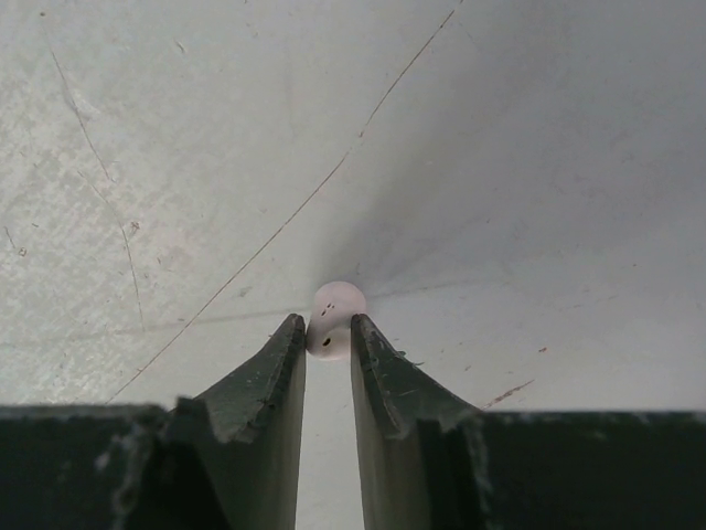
estimated depth of the spot at pixel <277, 108> (cm): 12.6
the spot at pixel <267, 236> camera range (cm): 14.6
sensor-to-spot at pixel <135, 319> distance (cm): 15.6
dist the spot at pixel <387, 158> to the spot at pixel <195, 93> (cm): 5.5
depth reading for the spot at pixel <387, 158> (cm): 13.7
